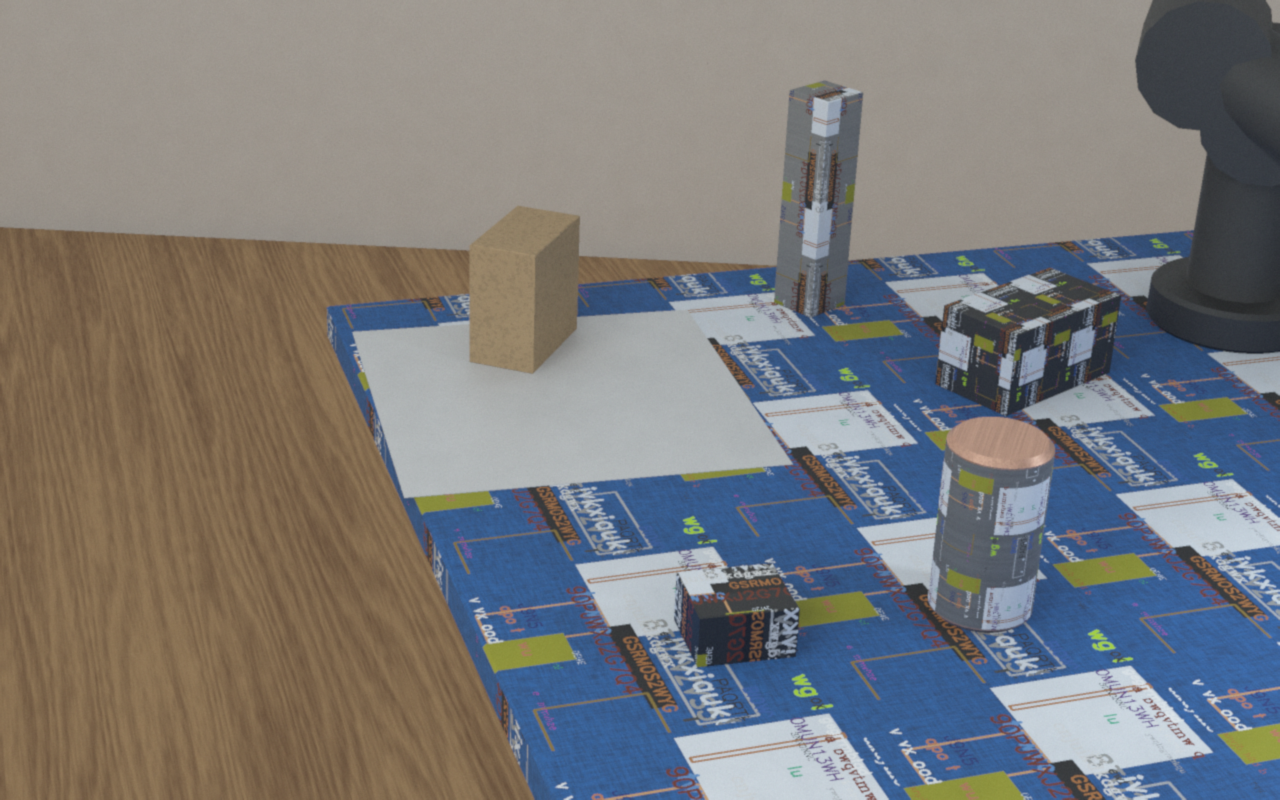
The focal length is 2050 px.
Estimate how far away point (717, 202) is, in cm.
394.1
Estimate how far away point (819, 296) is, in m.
1.71
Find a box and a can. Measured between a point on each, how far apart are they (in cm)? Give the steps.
Box: pixel (1027, 340), depth ≈ 153.9 cm
Can: pixel (990, 523), depth ≈ 124.0 cm
Offset in the image plane ≈ 14.3 cm
Depth offset = 153.9 - 124.0 = 29.9 cm
Distance = √(offset in the image plane² + depth offset²) = √(14.3² + 29.9²) = 33.1 cm
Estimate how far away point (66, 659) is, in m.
2.67
